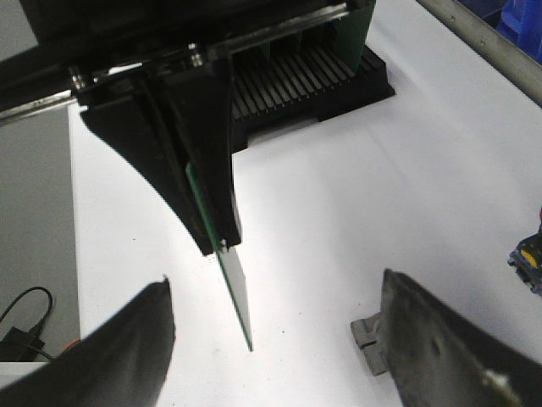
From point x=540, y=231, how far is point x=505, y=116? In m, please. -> Approximately 0.172 m
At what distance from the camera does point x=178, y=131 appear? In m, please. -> Approximately 0.145 m
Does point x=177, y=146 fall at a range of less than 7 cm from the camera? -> No
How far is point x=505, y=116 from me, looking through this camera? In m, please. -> Approximately 0.424 m
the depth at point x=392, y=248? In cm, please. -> Approximately 35.9 cm
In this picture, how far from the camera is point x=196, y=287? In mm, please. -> Approximately 367 mm
